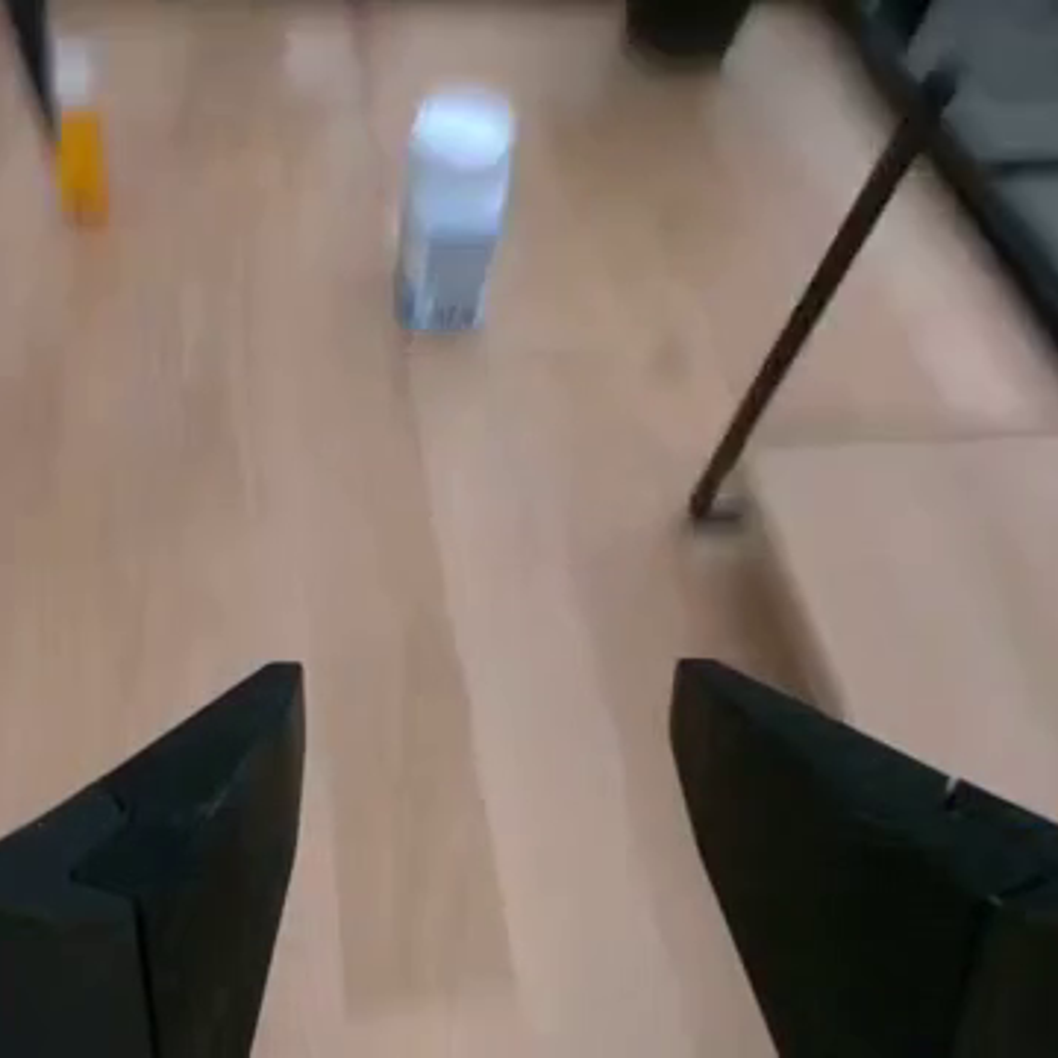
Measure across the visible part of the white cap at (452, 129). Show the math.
Actual size ≈ 3.8 cm
Edge pixels: (412, 129), (512, 129)
Apparent size = 512 - 412 = 100 px
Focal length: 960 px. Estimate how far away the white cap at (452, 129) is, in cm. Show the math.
Depth = focal length · actual size / apparent size = 960 · 3.8 / 100 = 36.5 cm
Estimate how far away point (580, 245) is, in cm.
45.4
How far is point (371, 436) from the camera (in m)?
0.38
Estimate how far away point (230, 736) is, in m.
0.08
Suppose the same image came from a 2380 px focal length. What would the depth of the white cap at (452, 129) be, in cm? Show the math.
Depth = focal length · actual size / apparent size = 2380 · 3.8 / 100 = 90.4 cm
